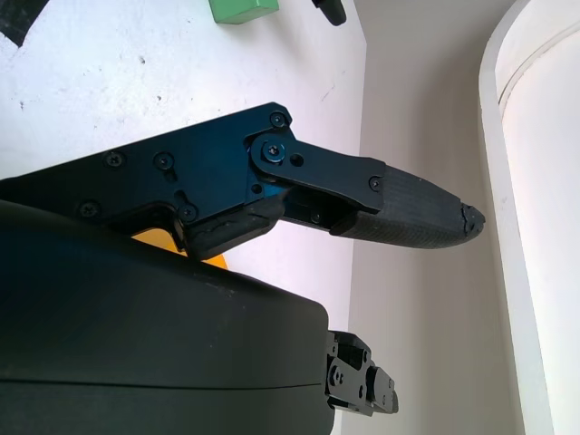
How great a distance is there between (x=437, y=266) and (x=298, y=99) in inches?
20.22

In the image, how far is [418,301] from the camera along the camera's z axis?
784mm

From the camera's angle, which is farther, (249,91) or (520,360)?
(520,360)

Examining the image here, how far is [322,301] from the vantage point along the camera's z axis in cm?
53.0

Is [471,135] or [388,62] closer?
[471,135]

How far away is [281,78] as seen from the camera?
0.45 m

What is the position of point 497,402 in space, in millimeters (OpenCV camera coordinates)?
(362, 335, 641)

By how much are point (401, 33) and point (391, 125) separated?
0.37 metres

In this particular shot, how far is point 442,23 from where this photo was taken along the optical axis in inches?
43.86

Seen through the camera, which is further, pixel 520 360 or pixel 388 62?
pixel 388 62

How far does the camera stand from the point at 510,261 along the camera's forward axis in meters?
0.62

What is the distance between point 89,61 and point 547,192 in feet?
2.96

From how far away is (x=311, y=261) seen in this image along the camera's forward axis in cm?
50.4

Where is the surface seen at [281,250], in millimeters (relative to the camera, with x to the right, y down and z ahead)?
(-19, 38, 420)

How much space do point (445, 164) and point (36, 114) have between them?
2.906 ft

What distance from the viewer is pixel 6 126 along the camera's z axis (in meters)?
0.16

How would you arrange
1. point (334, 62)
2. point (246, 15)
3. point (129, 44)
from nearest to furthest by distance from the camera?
point (129, 44)
point (246, 15)
point (334, 62)

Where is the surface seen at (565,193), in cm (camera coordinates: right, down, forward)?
(58.8, -5.5, 77.7)

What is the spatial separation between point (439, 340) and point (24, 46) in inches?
30.77

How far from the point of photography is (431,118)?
977 millimetres

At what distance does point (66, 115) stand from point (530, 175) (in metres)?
0.93

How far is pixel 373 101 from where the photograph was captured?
1.07 meters

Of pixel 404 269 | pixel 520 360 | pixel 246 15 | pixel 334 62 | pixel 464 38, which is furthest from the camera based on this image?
pixel 464 38
